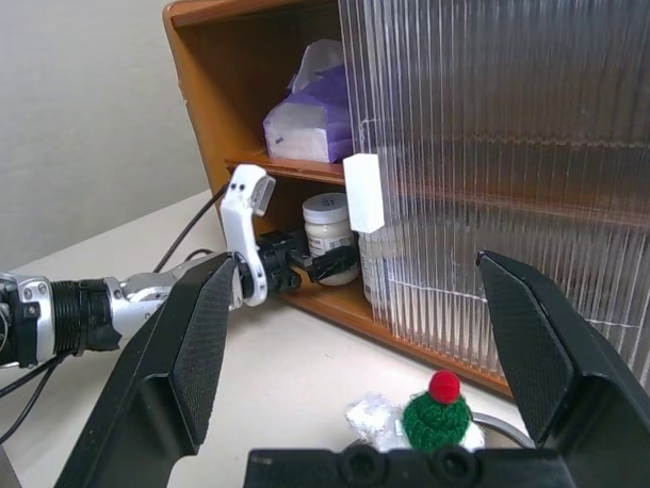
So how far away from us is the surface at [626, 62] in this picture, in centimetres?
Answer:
Approximately 18.9 centimetres.
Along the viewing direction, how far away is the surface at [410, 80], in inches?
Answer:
10.0 inches from the camera.
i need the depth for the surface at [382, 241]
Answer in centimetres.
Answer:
Depth: 32.6 centimetres.
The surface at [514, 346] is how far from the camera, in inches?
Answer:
It's 3.5 inches away.
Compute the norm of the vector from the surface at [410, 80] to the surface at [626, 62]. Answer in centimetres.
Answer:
My estimate is 10.7 centimetres.
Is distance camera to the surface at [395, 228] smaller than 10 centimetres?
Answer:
No.
